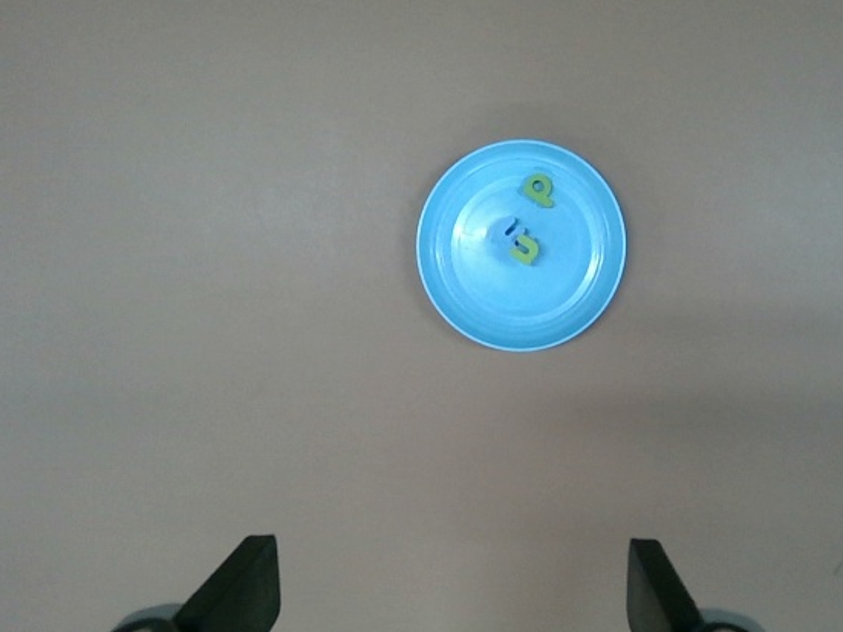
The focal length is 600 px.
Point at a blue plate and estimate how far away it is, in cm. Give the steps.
Location: (520, 230)
Endpoints: (488, 344), (554, 145)
Size in pixels = √((554 - 488)² + (344 - 145)²) = 210 px
Physical size ≈ 20.0 cm
Depth = focal length × physical size / size in pixels = 600 × 20.0 / 210 = 57.1 cm
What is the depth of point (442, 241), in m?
0.582
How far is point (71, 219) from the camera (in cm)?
60.2
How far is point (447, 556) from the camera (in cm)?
64.8
